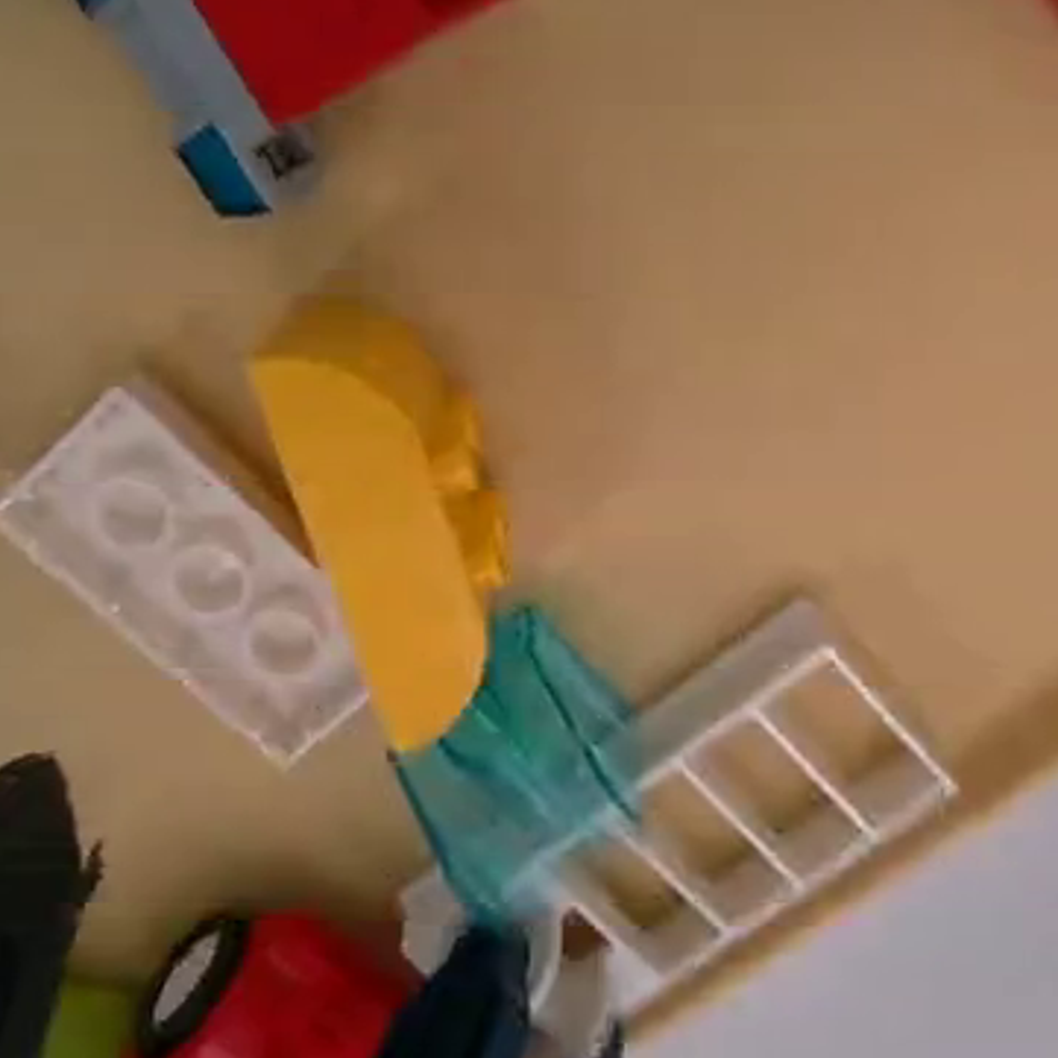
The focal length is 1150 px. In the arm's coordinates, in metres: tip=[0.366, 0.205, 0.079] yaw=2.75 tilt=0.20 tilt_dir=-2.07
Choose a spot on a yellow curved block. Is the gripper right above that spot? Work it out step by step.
Yellow curved block: at (373, 534)
Spot straight below the gripper: (570, 450)
Gap right in the picture ≈ -0.028 m
Gap up in the picture ≈ -0.002 m
Picture right, in the arm's axes = (cos(yaw), sin(yaw)) = (cos(2.75), sin(2.75)) = (-0.924, 0.382)
Picture up, in the arm's axes = (-sin(yaw), cos(yaw)) = (-0.382, -0.924)
Move = gap right × picture right + gap up × picture up = -0.028 × (-0.924, 0.382) + (-0.002) × (-0.382, -0.924) = (0.027, -0.009) m
New position = tip + move = (0.366, 0.205) + (0.027, -0.009) = (0.393, 0.196) m
Distance to move = √(0.027² + (-0.009)²) = 0.028 m
Lined up (within 0.02 m)? 0.028 ≥ 0.02, so no
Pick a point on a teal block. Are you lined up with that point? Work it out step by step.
Teal block: at (526, 775)
Spot straight below the gripper: (570, 450)
Gap right in the picture ≈ -0.008 m
Gap up in the picture ≈ -0.050 m
Picture right, in the arm's axes = (cos(yaw), sin(yaw)) = (cos(2.75), sin(2.75)) = (-0.924, 0.382)
Picture up, in the arm's axes = (-sin(yaw), cos(yaw)) = (-0.382, -0.924)
Move = gap right × picture right + gap up × picture up = -0.008 × (-0.924, 0.382) + (-0.050) × (-0.382, -0.924) = (0.026, 0.043) m
New position = tip + move = (0.366, 0.205) + (0.026, 0.043) = (0.392, 0.248) m
Distance to move = √(0.026² + 0.043²) = 0.050 m
Lined up (within 0.02 m)? 0.050 ≥ 0.02, so no
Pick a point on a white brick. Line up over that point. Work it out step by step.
White brick: at (191, 570)
Spot straight below the gripper: (570, 450)
Gap right in the picture ≈ -0.061 m
Gap up in the picture ≈ -0.015 m
Picture right, in the arm's axes = (cos(yaw), sin(yaw)) = (cos(2.75), sin(2.75)) = (-0.924, 0.382)
Picture up, in the arm's axes = (-sin(yaw), cos(yaw)) = (-0.382, -0.924)
Move = gap right × picture right + gap up × picture up = -0.061 × (-0.924, 0.382) + (-0.015) × (-0.382, -0.924) = (0.062, -0.009) m
New position = tip + move = (0.366, 0.205) + (0.062, -0.009) = (0.428, 0.196) m
Distance to move = √(0.062² + (-0.009)²) = 0.063 m
Already lined up (within 0.02 m)? 0.063 ≥ 0.02, so no
